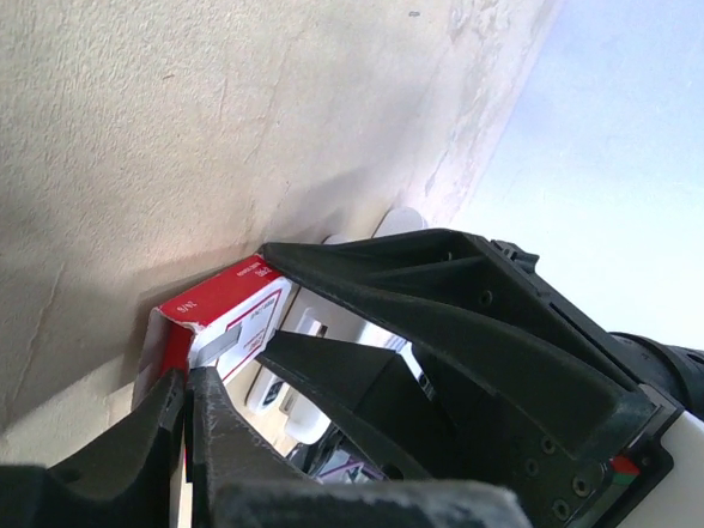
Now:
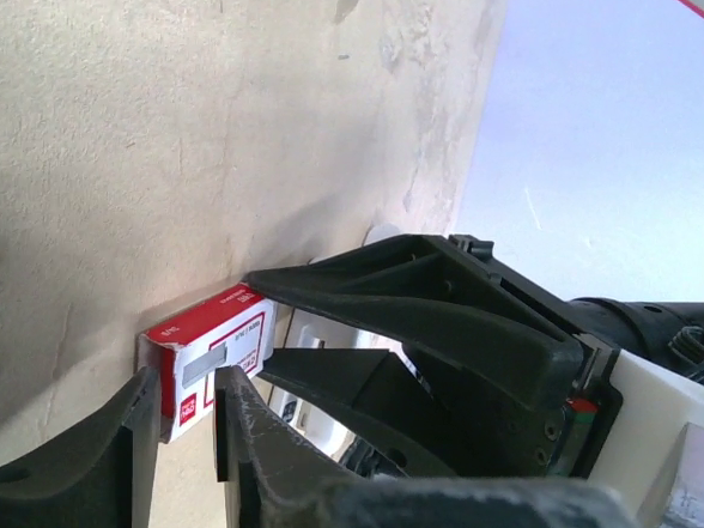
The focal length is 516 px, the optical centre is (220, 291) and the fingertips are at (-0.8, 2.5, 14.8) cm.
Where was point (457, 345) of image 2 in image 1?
[497, 368]
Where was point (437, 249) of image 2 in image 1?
[480, 253]
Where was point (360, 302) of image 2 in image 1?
[392, 300]
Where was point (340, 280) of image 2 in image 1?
[368, 270]
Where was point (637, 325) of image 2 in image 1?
[682, 375]
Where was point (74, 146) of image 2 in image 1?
[100, 67]
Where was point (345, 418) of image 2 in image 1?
[344, 422]
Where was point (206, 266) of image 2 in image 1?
[224, 232]
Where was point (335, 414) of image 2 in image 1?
[335, 417]
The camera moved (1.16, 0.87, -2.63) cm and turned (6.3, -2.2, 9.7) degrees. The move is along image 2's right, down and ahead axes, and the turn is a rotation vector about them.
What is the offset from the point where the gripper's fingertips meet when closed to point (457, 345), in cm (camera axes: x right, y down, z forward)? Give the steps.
Same point in image 1: (497, 368)
Lens distortion: small
Corrected for the turn = (497, 368) rotated by (-6.3, 2.2, -9.7) degrees = (543, 377)
Parallax in x = 543 - 457 = 86 px
Pixels from centre = 543 - 220 = 323 px
Depth = (focal length · move right - pixels from centre · move ahead) / parallax = (516 · 1.16 - 323 · (-2.63)) / 86 = (598.56 - (-849.49)) / 86 = 1448.05 / 86 = 16.8 cm
Right of the camera = (x - centre x) · depth / focal length = (457 - 220) · 16.8 / 516 = 7.7 cm
Down from the camera = (y - centre y) · depth / focal length = (345 - 291) · 16.8 / 516 = 1.8 cm
From the fingertips = (right, down, depth) - fingertips = (7.7, 1.8, 16.8) - (-0.8, 2.5, 14.8) = (8.5, -0.7, 2.0) cm
Between the fingers? no
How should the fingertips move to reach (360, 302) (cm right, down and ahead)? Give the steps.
Same point in image 1: (392, 300)
Lens distortion: small
Corrected for the turn = (392, 300) rotated by (-6.3, 2.2, -9.7) degrees = (419, 326)
Parallax in x = 419 - 360 = 59 px
Pixels from centre = 419 - 220 = 199 px
Depth = (focal length · move right - pixels from centre · move ahead) / parallax = (516 · 1.16 - 199 · (-2.63)) / 59 = (598.56 - (-523.37)) / 59 = 1121.93 / 59 = 19.0 cm
Right of the camera = (x - centre x) · depth / focal length = (360 - 220) · 19.0 / 516 = 5.2 cm
Down from the camera = (y - centre y) · depth / focal length = (302 - 291) · 19.0 / 516 = 0.4 cm
From the fingertips = (right, down, depth) - fingertips = (5.2, 0.4, 19.0) - (-0.8, 2.5, 14.8) = (6.0, -2.1, 4.2) cm
Between the fingers? no
